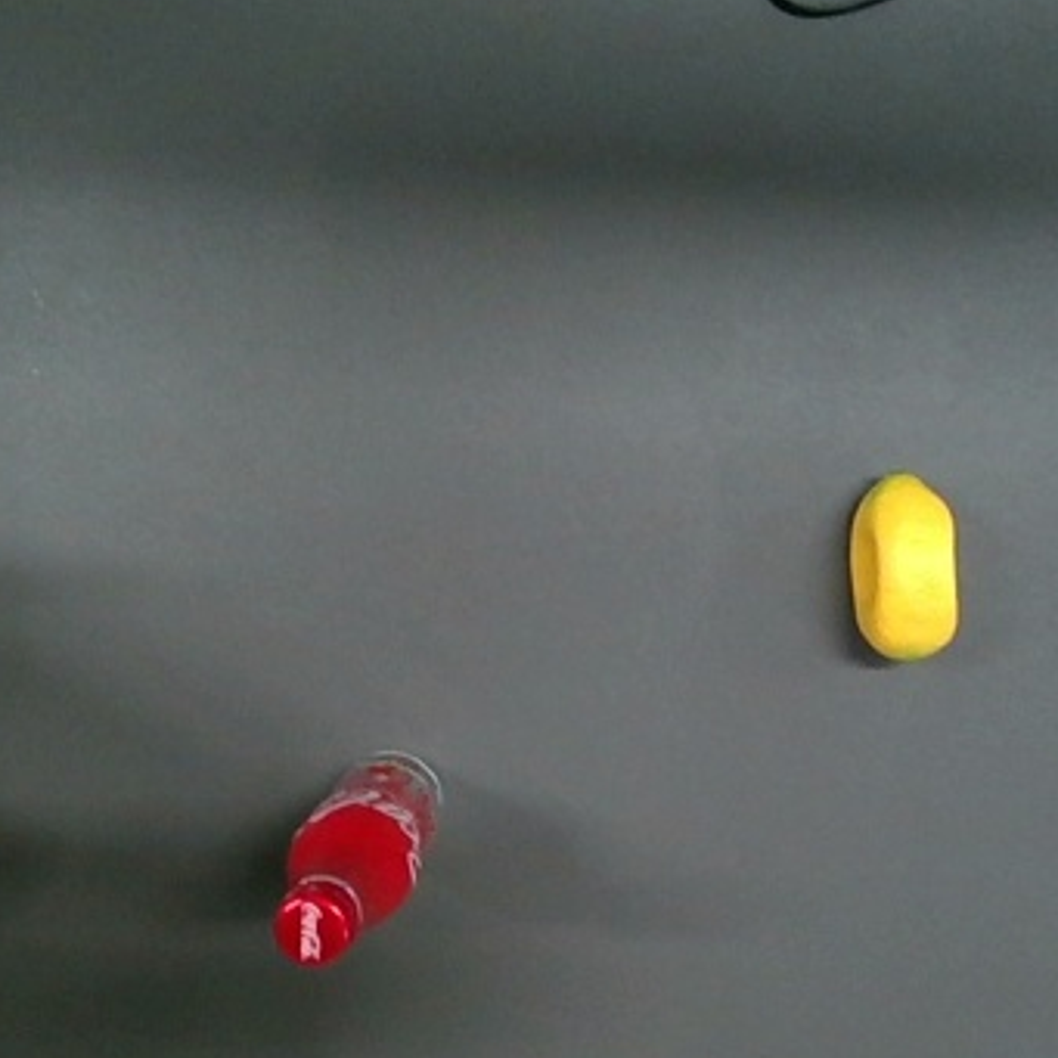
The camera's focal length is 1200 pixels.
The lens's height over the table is 59.0 cm.
